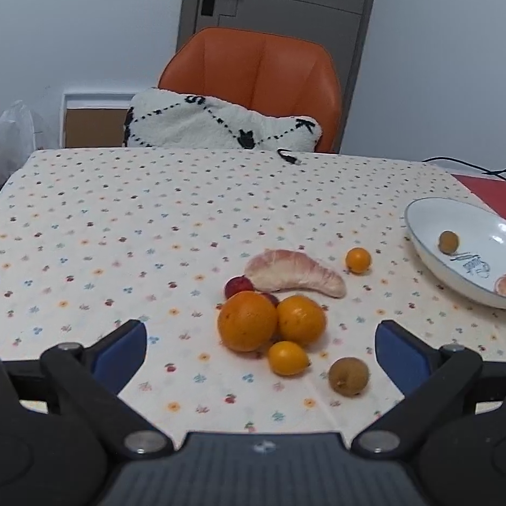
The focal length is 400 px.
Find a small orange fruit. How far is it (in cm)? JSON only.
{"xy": [247, 316], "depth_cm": 26.7}
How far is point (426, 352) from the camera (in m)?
0.11
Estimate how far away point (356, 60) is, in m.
1.85
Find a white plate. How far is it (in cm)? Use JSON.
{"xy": [495, 248], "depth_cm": 45.8}
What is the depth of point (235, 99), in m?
1.04
